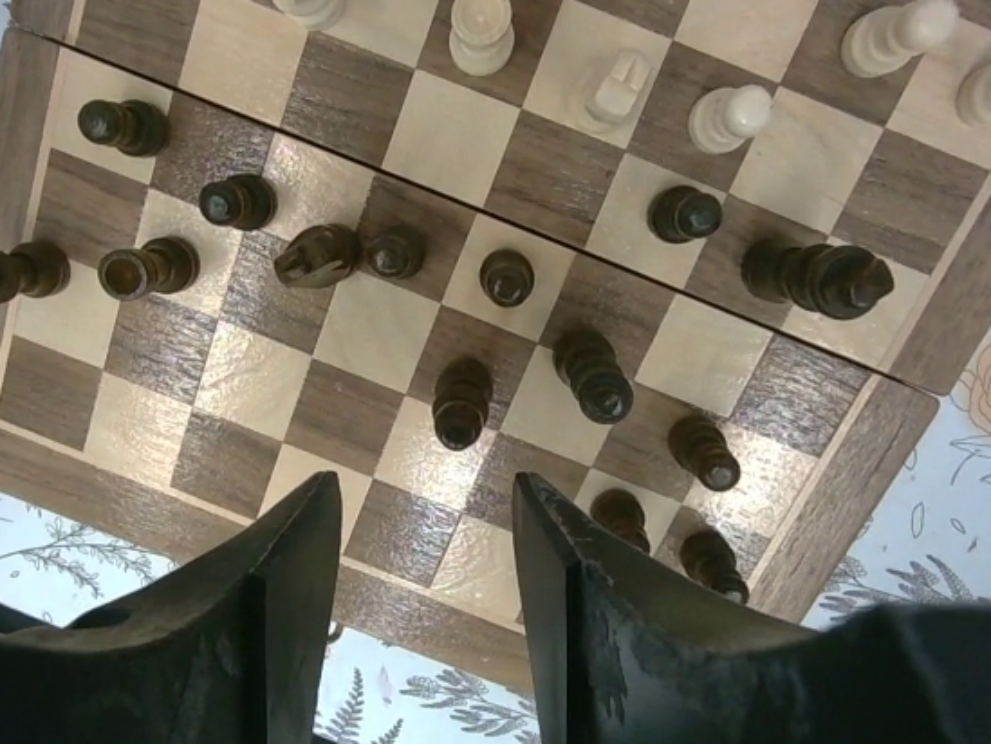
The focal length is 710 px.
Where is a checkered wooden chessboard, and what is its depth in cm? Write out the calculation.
Location: (156, 419)
Endpoints: (344, 544), (476, 210)
Size in pixels = √((476 − 344)² + (544 − 210)²) = 359 px
True size ≈ 11.4 cm
Depth = focal length × true size ÷ size in pixels = 710 × 11.4 ÷ 359 = 22.5 cm
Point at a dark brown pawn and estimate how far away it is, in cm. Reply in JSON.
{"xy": [159, 268], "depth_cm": 19.3}
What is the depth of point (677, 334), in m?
0.204
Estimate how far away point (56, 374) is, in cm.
22.4
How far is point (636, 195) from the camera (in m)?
0.195
